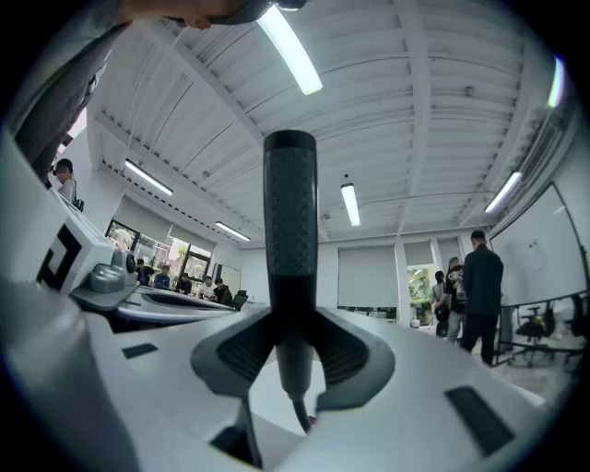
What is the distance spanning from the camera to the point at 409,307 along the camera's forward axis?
2.439 metres

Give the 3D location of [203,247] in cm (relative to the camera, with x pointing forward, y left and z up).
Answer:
(427.2, 319.0, -34.3)

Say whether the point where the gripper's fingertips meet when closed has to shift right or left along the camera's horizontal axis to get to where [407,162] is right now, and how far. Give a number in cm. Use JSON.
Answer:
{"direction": "right", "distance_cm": 158.3}

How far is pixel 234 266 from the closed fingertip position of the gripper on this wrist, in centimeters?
542.1

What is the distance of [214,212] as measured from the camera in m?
3.311

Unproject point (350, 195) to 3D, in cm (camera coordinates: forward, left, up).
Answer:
(189.5, -79.3, 60.4)

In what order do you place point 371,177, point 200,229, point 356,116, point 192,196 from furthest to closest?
1. point 200,229
2. point 192,196
3. point 371,177
4. point 356,116

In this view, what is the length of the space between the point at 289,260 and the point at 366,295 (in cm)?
370.0

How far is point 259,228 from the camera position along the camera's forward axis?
153.79 inches

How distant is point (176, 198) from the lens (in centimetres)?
277.3

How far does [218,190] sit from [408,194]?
3.487m

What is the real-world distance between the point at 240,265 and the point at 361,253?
166.44 inches

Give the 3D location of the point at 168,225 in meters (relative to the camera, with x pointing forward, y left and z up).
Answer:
(3.386, 3.926, 0.374)

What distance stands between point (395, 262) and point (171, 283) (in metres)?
6.264

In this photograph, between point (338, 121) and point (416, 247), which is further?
point (416, 247)

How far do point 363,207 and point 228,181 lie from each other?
2642 millimetres

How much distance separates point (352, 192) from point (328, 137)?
787 millimetres

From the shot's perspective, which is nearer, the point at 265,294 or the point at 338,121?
the point at 338,121

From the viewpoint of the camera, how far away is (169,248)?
133.72 inches

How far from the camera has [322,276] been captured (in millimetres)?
3666

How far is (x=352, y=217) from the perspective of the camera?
2361 millimetres

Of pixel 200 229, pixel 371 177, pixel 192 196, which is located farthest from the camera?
pixel 200 229

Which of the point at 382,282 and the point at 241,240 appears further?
the point at 241,240

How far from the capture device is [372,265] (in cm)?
323.7

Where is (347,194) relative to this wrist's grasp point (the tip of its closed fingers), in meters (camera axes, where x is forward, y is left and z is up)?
(1.770, -0.737, 0.676)

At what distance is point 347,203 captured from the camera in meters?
2.061

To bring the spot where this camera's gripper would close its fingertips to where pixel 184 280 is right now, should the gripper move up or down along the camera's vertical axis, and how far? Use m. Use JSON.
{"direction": "down", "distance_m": 1.208}
